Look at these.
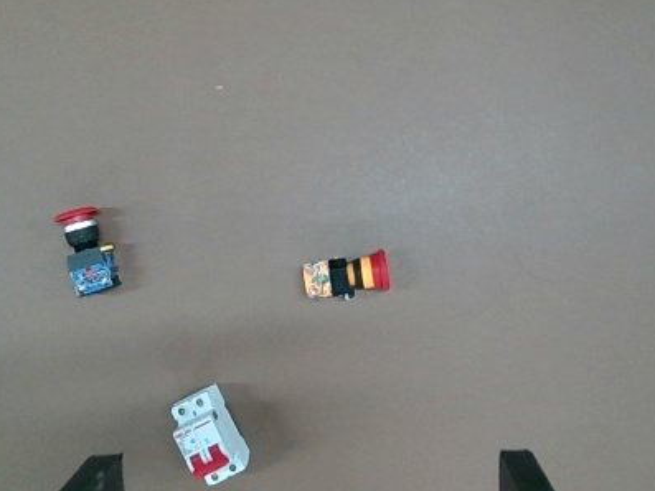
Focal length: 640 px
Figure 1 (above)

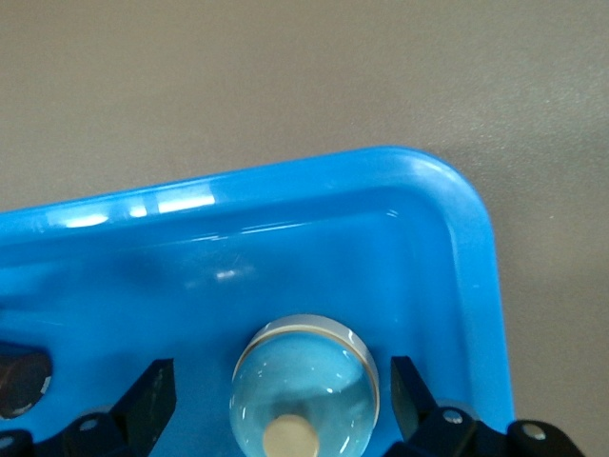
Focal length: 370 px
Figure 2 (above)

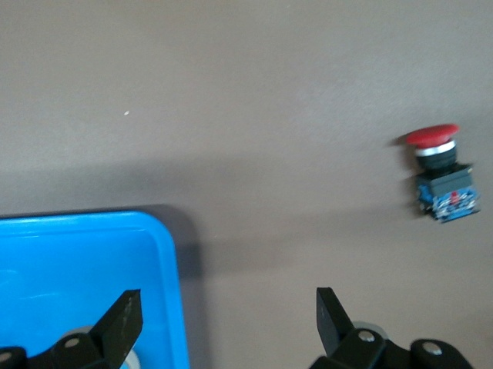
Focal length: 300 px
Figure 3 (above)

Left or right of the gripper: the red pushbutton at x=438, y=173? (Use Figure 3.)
Right
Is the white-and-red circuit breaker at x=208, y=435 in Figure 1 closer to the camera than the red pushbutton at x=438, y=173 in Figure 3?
No
